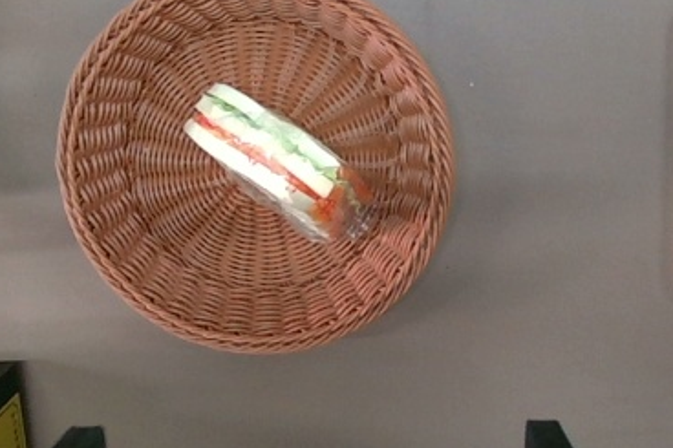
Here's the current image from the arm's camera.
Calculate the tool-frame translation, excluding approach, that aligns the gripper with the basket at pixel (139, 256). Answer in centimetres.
16 centimetres to the left, 8 centimetres down
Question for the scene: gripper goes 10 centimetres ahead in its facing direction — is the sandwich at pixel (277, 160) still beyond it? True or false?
True
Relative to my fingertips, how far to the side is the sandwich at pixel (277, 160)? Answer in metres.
0.04 metres to the left
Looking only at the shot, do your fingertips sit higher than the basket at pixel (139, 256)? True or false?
False
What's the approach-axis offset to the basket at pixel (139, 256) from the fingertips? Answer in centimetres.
39 centimetres
